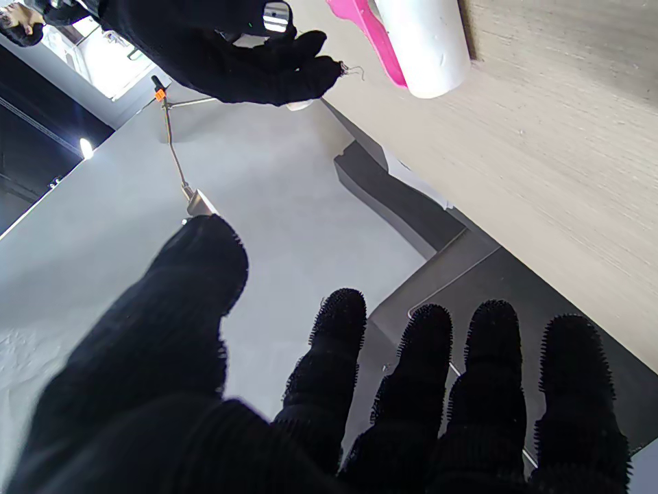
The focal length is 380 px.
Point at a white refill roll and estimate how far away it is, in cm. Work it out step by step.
Position in the image: (423, 21)
Edges: (395, 51), (464, 34)
Apparent span = √((464 − 395)² + (51 − 34)²) = 71 px
Real span ≈ 4.3 cm
Distance = focal length × real span / apparent span = 380 × 4.3 / 71 = 23.0 cm
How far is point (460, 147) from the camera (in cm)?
36.5
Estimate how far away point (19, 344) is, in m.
0.788
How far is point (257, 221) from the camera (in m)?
0.792
